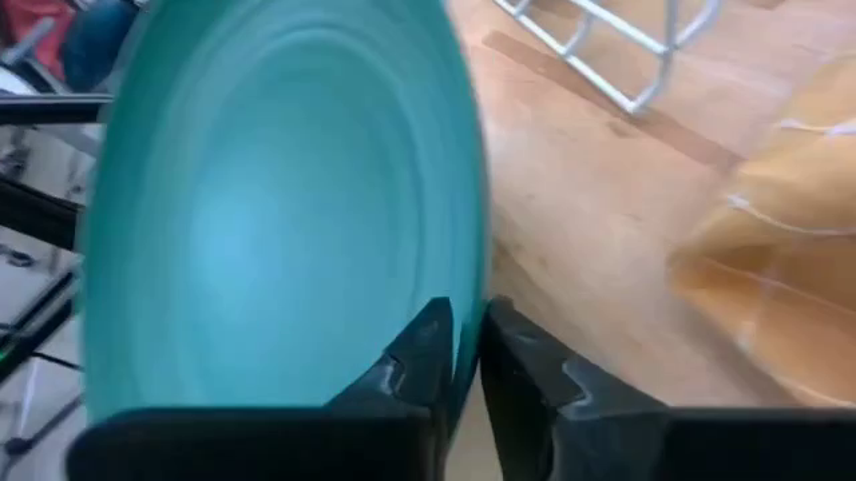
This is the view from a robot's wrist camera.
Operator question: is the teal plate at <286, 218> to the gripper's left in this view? Yes
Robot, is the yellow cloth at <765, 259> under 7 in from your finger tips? Yes
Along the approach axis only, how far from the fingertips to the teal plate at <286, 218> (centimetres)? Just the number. 7.8
